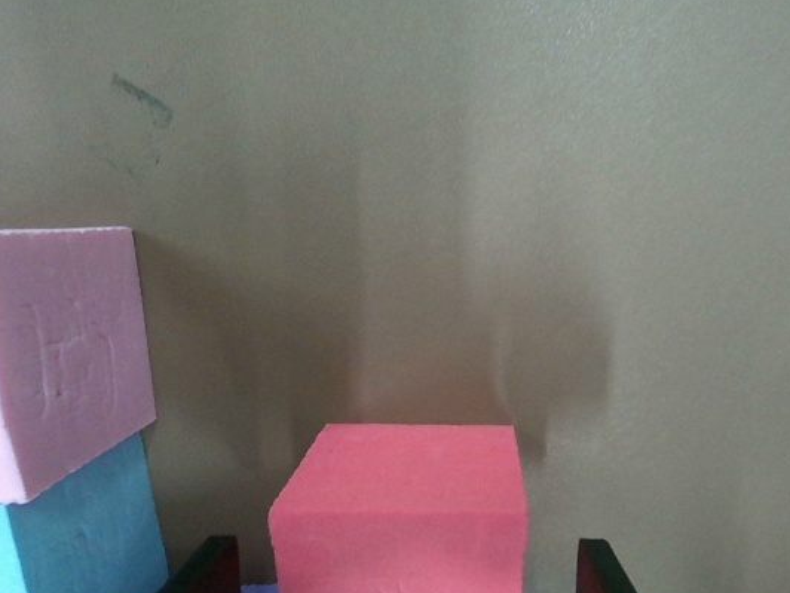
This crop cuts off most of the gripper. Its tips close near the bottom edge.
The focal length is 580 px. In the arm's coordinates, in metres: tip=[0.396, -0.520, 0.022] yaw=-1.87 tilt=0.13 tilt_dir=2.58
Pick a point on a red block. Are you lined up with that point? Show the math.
Red block: pixel (403, 562)
Where the gripper would land: (408, 571)
Gap right in the picture ≈ 0.002 m
Gap up in the picture ≈ 0.023 m
Picture right, in the arm's axes = (cos(yaw), sin(yaw)) = (cos(-1.87), sin(-1.87)) = (-0.295, -0.956)
Picture up, in the arm's axes = (-sin(yaw), cos(yaw)) = (0.956, -0.295)
Move = gap right · picture right + gap up · picture up = 0.002 · (-0.295, -0.956) + 0.023 · (0.956, -0.295) = (0.021, -0.009) m
Goal = tip + move = (0.396, -0.520) + (0.021, -0.009) = (0.417, -0.529) m
Length of the move = √(0.021² + (-0.009)²) = 0.023 m
Lined up (within 0.02 m)? 0.023 ≥ 0.02, so no
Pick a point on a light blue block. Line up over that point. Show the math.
Light blue block: pixel (69, 556)
Where the gripper would land: (408, 571)
Gap right in the picture ≈ -0.091 m
Gap up in the picture ≈ 0.011 m
Picture right, in the arm's axes = (cos(yaw), sin(yaw)) = (cos(-1.87), sin(-1.87)) = (-0.295, -0.956)
Picture up, in the arm's axes = (-sin(yaw), cos(yaw)) = (0.956, -0.295)
Move = gap right · picture right + gap up · picture up = -0.091 · (-0.295, -0.956) + 0.011 · (0.956, -0.295) = (0.037, 0.084) m
Goal = tip + move = (0.396, -0.520) + (0.037, 0.084) = (0.433, -0.436) m
Length of the move = √(0.037² + 0.084²) = 0.092 m
Lined up already (within 0.02 m)? 0.092 ≥ 0.02, so no
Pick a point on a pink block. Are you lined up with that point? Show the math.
Pink block: pixel (46, 364)
Where the gripper would land: (408, 571)
Gap right in the picture ≈ -0.087 m
Gap up in the picture ≈ 0.064 m
Picture right, in the arm's axes = (cos(yaw), sin(yaw)) = (cos(-1.87), sin(-1.87)) = (-0.295, -0.956)
Picture up, in the arm's axes = (-sin(yaw), cos(yaw)) = (0.956, -0.295)
Move = gap right · picture right + gap up · picture up = -0.087 · (-0.295, -0.956) + 0.064 · (0.956, -0.295) = (0.087, 0.064) m
Goal = tip + move = (0.396, -0.520) + (0.087, 0.064) = (0.483, -0.456) m
Length of the move = √(0.087² + 0.064²) = 0.108 m
Lined up (within 0.02 m)? 0.108 ≥ 0.02, so no
